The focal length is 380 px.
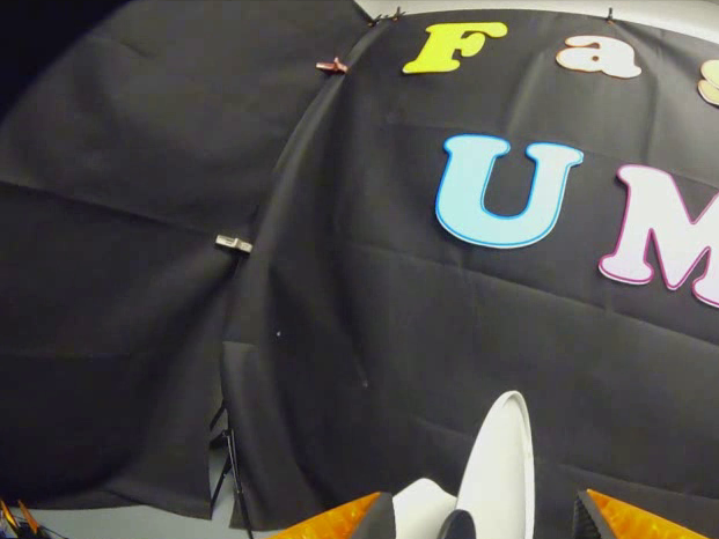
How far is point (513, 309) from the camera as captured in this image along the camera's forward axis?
2.318 feet

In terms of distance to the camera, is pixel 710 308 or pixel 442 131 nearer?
pixel 710 308

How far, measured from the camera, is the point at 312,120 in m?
1.165

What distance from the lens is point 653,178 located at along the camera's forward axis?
0.624 meters

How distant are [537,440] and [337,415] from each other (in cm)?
48.3

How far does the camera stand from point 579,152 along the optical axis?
2.385 feet

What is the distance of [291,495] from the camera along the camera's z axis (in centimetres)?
90.6

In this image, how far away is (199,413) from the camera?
958 mm

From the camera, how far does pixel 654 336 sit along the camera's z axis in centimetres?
54.5

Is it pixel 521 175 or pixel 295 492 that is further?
pixel 295 492

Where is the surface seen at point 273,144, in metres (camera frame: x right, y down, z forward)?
(-0.283, -0.431, 1.073)

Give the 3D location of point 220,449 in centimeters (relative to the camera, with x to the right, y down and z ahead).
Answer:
(-48.7, 58.7, 101.8)

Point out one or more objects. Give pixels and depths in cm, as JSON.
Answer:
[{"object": "thin tripod stand", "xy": [232, 475], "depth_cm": 95.6}]

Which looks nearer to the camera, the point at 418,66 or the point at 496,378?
the point at 496,378

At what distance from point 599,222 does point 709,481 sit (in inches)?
27.06

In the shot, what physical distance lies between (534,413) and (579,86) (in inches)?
37.29

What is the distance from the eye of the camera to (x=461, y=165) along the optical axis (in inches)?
33.89

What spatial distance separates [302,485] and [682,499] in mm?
980
